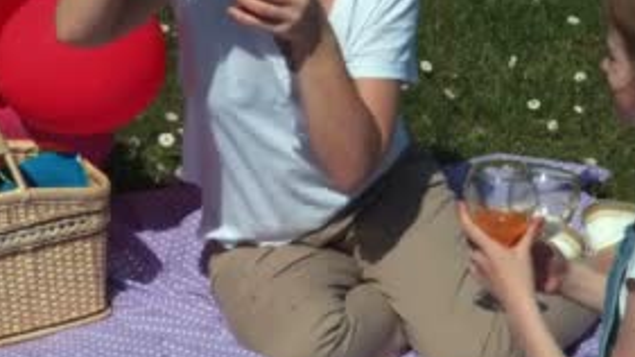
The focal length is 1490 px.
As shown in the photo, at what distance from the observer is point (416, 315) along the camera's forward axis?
3.72 m

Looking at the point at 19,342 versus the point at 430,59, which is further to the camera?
the point at 430,59

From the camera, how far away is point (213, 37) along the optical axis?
3598 millimetres

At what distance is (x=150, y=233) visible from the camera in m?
4.28

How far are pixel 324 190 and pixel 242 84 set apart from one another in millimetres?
351

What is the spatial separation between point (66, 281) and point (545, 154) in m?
1.82

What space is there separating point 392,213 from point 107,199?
2.39 feet

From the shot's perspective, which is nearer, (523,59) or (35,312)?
(35,312)

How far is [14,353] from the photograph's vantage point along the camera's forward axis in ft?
12.2

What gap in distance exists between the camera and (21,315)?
3750 mm

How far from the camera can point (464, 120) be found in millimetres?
5077

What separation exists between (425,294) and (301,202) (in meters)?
0.39

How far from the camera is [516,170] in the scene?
2.73 metres

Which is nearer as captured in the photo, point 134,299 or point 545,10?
point 134,299

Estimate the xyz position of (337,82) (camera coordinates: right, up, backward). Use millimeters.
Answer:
(44, 206, -3198)

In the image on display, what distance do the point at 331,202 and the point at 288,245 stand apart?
164 millimetres

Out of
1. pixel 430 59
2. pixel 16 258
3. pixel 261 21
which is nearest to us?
pixel 261 21

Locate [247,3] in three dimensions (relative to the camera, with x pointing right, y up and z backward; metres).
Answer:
(-0.14, 0.36, -3.02)

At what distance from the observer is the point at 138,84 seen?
382 centimetres

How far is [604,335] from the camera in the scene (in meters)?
2.74

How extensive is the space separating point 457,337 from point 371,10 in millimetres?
824

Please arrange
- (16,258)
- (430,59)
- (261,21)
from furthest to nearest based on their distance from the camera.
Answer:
(430,59), (16,258), (261,21)

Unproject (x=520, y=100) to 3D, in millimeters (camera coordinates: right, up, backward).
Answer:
(710, 272, -5196)
